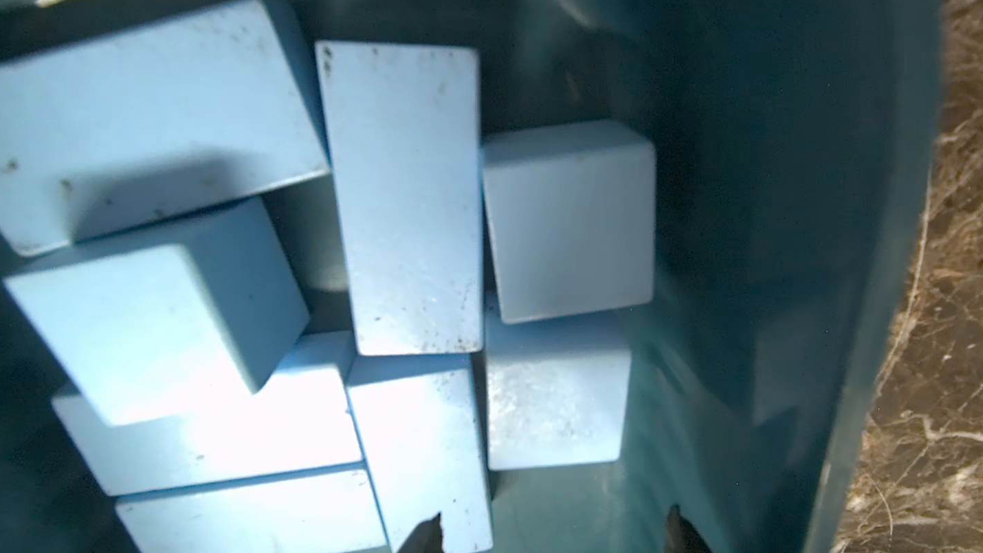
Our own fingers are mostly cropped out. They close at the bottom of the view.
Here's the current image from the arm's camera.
<question>Tell me the along-axis distance from the gripper's tips to the block @ <133, 127>. A rough figure will do. Don't use digits.</question>
<answer>two centimetres</answer>
<question>Where is the block @ <133, 127> left-right relative to the gripper fingers, and how far? A rough figure will do. Don't use digits.</question>
<answer>left by seven centimetres</answer>
<question>In the wrist camera, up or down from the end effector centerline, how far is the block @ <133, 127>? A rough figure will do. Don't use digits.</question>
<answer>up by seven centimetres</answer>
